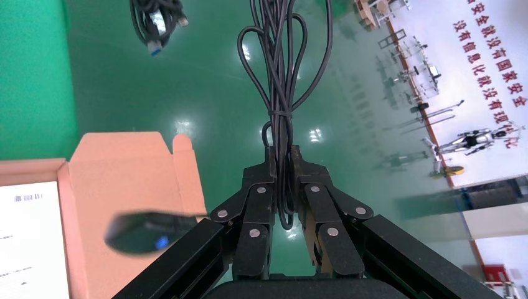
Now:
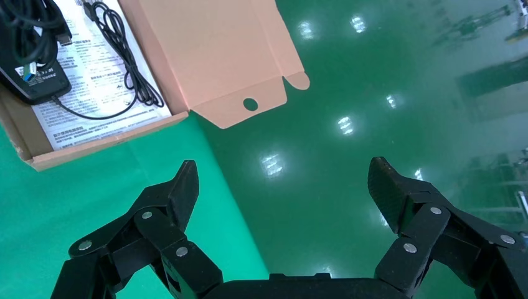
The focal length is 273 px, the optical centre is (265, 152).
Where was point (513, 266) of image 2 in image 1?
on the gripper
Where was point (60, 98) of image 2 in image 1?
out of view
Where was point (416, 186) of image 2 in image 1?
on the gripper
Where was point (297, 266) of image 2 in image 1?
out of view
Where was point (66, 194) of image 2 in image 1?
out of view
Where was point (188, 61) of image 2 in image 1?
[110, 254]
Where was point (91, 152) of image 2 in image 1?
out of view
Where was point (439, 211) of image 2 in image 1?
on the gripper
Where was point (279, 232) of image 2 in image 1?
out of view
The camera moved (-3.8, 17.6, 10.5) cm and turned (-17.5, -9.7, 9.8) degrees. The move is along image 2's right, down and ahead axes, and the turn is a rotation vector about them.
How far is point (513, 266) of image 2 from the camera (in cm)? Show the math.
Same point in image 1: it moves with the camera, so can't triangulate
Estimated depth ≈ 7.8 cm
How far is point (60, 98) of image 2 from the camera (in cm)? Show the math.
Same point in image 1: out of view, so can't triangulate
Estimated depth ≈ 32.3 cm
